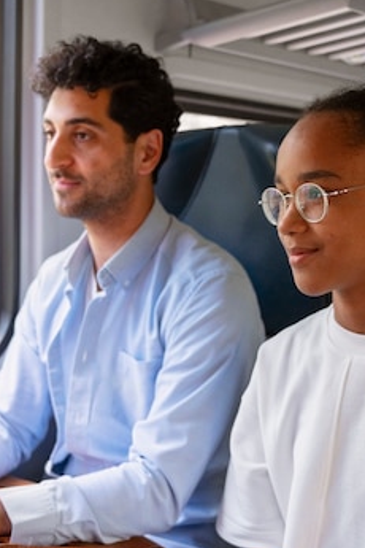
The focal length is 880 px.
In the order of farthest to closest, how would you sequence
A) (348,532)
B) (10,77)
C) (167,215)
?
1. (10,77)
2. (167,215)
3. (348,532)

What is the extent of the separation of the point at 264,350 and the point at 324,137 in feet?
1.25

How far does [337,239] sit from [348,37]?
166 cm

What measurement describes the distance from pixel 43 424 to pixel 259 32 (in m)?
1.26

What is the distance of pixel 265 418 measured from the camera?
142cm

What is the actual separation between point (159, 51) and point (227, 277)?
1097mm

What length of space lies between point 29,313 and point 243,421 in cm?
83

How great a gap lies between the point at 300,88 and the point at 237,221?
49.7 inches

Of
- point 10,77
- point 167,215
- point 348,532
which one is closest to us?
point 348,532

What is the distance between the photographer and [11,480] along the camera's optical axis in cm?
199

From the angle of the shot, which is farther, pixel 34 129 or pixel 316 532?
pixel 34 129

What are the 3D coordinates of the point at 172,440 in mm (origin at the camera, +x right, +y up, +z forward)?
(-20, -317, 1652)

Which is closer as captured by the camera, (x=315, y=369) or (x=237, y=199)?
(x=315, y=369)

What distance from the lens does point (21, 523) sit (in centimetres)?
160

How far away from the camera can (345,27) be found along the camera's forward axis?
2.64 m

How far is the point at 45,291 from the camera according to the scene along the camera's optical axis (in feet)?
6.90

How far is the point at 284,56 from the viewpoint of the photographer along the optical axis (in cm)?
292

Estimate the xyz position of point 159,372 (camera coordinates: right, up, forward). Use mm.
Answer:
(-47, -200, 1771)

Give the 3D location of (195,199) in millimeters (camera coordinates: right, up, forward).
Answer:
(33, 184, 2187)

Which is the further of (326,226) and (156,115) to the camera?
(156,115)

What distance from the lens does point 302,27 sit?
8.67 ft

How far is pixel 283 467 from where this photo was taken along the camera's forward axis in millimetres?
1388

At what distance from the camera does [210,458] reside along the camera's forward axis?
174 cm
